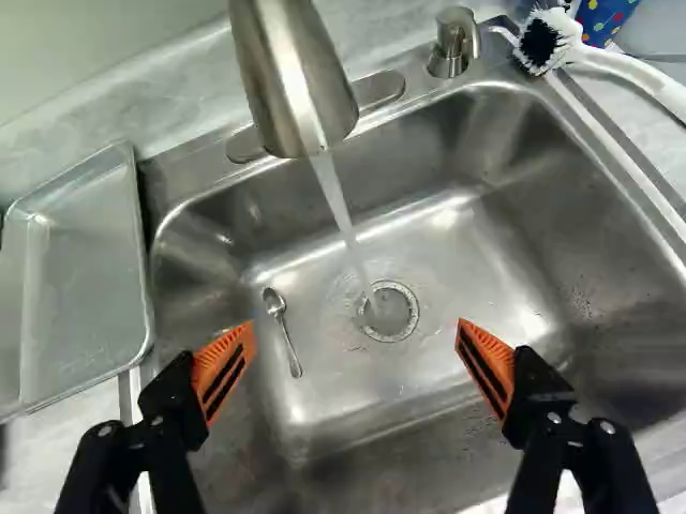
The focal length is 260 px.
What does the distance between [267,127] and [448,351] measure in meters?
0.421

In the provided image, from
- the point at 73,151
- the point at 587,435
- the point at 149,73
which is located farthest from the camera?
the point at 73,151

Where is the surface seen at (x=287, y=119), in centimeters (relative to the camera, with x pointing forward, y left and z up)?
(10.7, 2.7, 6.2)

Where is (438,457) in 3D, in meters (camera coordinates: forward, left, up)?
(0.297, -0.100, -0.222)

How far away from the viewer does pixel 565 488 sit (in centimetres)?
19.6

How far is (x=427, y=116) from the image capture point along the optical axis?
34.5 centimetres

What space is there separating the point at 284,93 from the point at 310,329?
0.414 metres

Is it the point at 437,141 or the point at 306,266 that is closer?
the point at 437,141

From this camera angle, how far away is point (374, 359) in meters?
0.443

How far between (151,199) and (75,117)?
0.132m

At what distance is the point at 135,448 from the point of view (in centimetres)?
10.3

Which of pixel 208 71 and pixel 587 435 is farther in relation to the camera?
pixel 208 71

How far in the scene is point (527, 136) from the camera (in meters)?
0.337

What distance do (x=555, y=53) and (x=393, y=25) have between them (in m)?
0.205

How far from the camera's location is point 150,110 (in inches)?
13.25

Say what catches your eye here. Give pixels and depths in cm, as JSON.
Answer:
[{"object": "drain", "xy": [388, 311], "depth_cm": 46.1}, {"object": "tray", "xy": [87, 269], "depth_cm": 32.3}, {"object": "small metal spoon", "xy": [284, 327], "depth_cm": 47.6}, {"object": "sink", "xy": [504, 258], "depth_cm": 44.5}, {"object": "tap", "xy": [295, 87], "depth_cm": 10.3}, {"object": "white-handled brush", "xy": [549, 41], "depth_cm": 27.7}]

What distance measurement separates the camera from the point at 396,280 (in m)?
0.471

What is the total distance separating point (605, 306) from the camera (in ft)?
1.052
